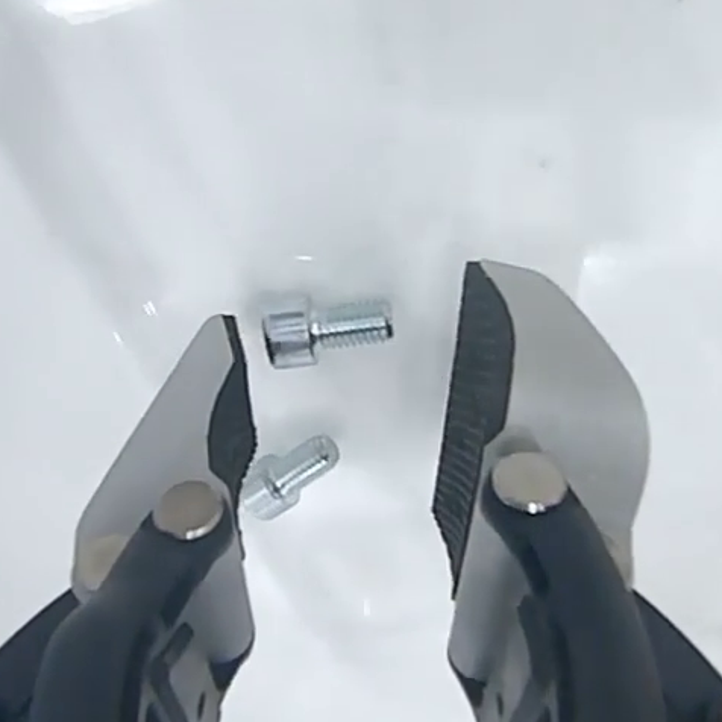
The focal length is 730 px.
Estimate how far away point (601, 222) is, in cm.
11.9
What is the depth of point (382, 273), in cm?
13.3
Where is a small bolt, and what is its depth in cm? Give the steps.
Location: (298, 331)
Endpoints: (263, 334), (391, 321)
Apparent size = √((391 − 263)² + (334 − 321)²) = 129 px
Real size ≈ 2.5 cm
Distance = focal length × real size ÷ apparent size = 730 × 2.5 ÷ 129 = 14.1 cm
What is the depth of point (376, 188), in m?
0.122
